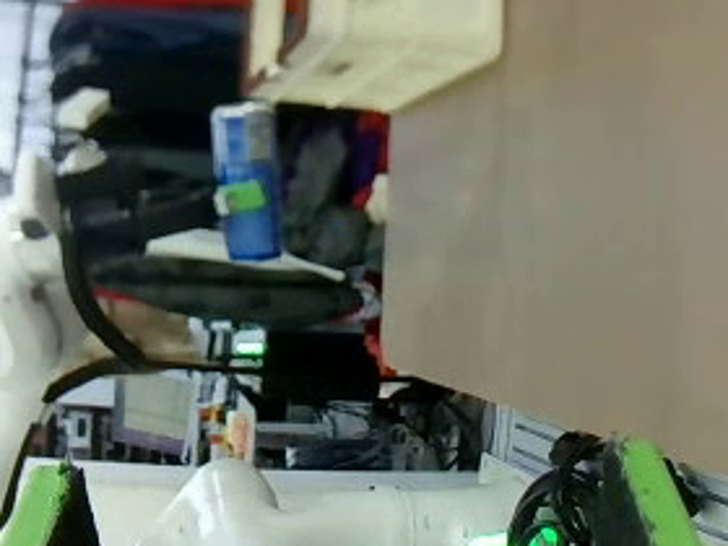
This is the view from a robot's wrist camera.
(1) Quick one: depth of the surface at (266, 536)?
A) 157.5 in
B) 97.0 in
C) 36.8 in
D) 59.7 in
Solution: C) 36.8 in
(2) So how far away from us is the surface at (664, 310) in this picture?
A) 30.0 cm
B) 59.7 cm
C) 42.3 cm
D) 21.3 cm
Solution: B) 59.7 cm
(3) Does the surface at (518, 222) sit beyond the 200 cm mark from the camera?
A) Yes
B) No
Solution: B) No
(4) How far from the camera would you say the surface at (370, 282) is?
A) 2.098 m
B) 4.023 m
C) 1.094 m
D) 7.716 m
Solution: A) 2.098 m
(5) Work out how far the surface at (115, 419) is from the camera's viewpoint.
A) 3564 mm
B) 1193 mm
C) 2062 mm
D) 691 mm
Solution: A) 3564 mm
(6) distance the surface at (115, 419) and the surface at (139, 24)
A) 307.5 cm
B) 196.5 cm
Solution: B) 196.5 cm
